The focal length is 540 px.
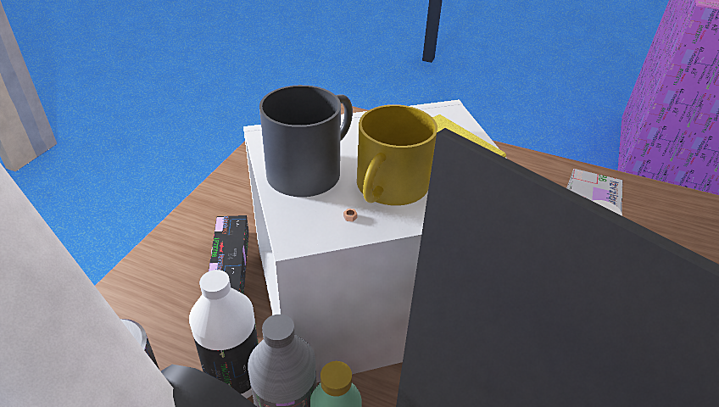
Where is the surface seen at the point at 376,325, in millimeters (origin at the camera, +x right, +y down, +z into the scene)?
(20, 144, 643)

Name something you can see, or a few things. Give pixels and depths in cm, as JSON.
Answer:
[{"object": "bottle", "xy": [224, 331], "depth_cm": 57.9}, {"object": "mug", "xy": [392, 161], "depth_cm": 55.7}]

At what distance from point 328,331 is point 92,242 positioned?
153.0cm

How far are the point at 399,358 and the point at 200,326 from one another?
26.4 cm

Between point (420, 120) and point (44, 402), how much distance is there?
46.9 centimetres

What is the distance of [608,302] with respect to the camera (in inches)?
11.77

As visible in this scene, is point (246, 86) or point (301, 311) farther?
point (246, 86)

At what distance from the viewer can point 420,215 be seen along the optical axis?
0.584 meters

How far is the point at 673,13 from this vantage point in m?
2.059

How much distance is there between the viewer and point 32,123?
85.08 inches

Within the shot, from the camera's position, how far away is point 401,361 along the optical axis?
71.2 centimetres

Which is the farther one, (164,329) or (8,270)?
(164,329)

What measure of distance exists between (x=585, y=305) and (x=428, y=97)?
2.478 m

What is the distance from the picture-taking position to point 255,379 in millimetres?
532

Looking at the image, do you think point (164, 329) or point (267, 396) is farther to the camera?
point (164, 329)

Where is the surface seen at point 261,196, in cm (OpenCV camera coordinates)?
(-10.8, -0.8, 60.0)

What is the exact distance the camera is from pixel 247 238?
857 mm

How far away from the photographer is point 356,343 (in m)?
0.656
